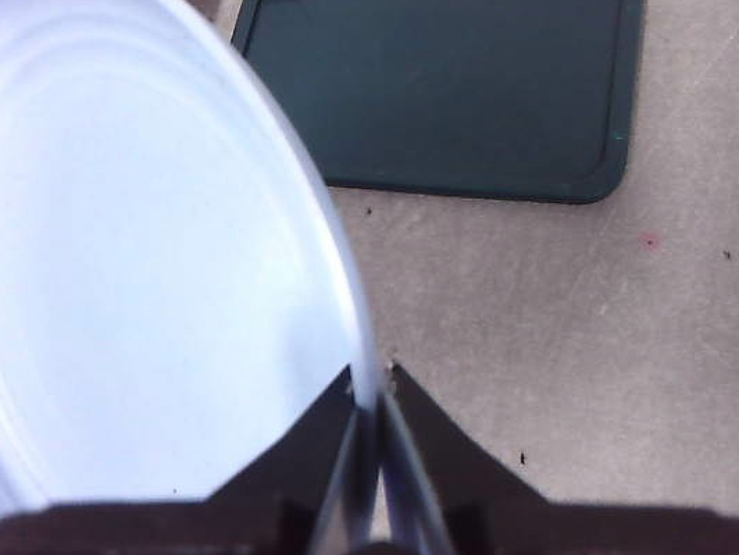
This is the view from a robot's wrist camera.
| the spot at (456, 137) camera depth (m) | 0.375 |
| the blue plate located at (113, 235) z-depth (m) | 0.174 |
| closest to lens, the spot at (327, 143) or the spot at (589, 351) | spot at (589, 351) |
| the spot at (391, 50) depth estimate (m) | 0.404 |
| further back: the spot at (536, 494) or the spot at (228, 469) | spot at (228, 469) |
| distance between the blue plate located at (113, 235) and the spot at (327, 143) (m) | 0.238 |
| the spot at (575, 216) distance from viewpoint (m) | 0.347 |
